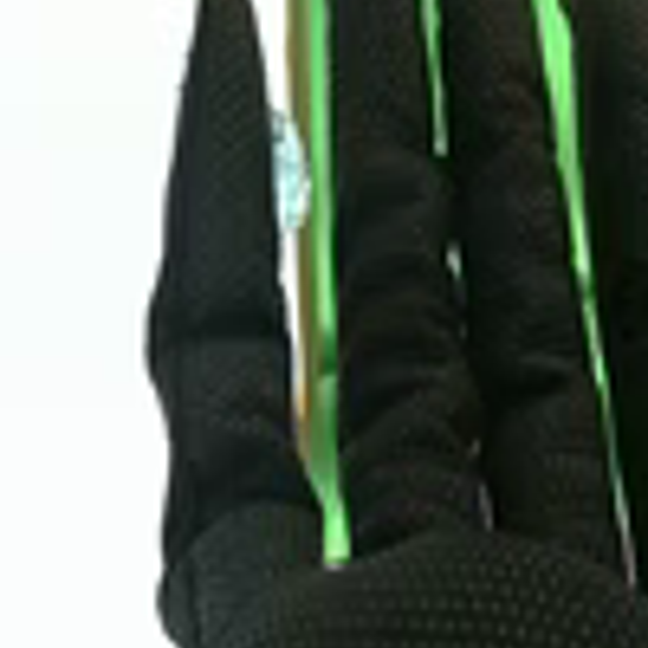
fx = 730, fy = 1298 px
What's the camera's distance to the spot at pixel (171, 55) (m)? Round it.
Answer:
Around 0.32 meters.
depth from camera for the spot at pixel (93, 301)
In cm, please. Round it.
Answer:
The depth is 26 centimeters.
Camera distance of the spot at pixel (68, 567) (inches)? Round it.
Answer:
10 inches, roughly.
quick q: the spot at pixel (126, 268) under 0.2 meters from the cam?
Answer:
No.
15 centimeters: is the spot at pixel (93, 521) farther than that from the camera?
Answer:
Yes.
